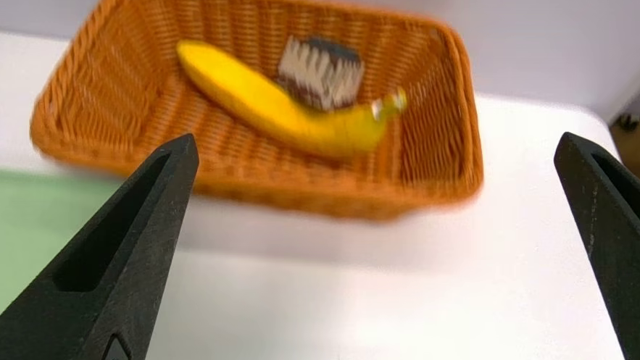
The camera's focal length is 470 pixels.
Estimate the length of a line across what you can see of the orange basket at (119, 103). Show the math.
True span ≈ 29.7 cm
Opposite edges: (58, 64), (477, 133)
Span in the image = √((477 - 58)² + (133 - 64)²) = 425 px
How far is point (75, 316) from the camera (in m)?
0.072
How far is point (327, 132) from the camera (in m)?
0.366
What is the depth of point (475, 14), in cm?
41.8
